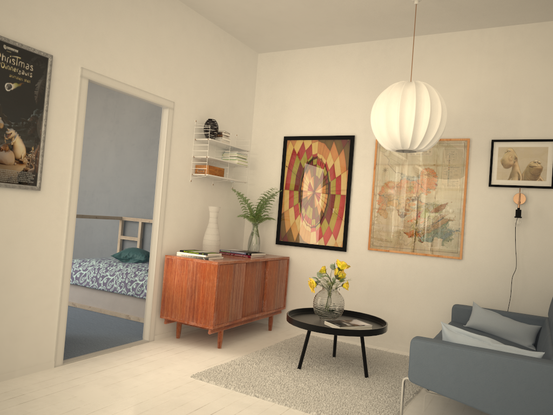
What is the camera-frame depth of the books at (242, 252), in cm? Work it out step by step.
Edges: (219, 251), (265, 254)
True size across the view ≈ 44.3 cm
Size in the image = √((265 - 219)² + (254 - 251)²) = 46 px
Focal length ≈ 480 px
Depth = focal length · true size / size in the image = 480 · 44.3 / 46 = 462.3 cm
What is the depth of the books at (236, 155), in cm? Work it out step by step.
Edges: (223, 153), (247, 157)
True size across the view ≈ 24.4 cm
Size in the image = √((247 - 223)² + (157 - 153)²) = 24 px
Depth = focal length · true size / size in the image = 480 · 24.4 / 24 = 488.0 cm
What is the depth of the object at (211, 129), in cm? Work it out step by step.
Edges: (211, 118), (211, 138)
True size across the view ≈ 18.4 cm
Size in the image = 138 - 118 = 20 px
Depth = focal length · true size / size in the image = 480 · 18.4 / 20 = 441.6 cm
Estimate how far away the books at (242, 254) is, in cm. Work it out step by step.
Edges: (220, 252), (265, 255)
True size across the view ≈ 43.5 cm
Size in the image = √((265 - 220)² + (255 - 252)²) = 45 px
Depth = focal length · true size / size in the image = 480 · 43.5 / 45 = 464.0 cm
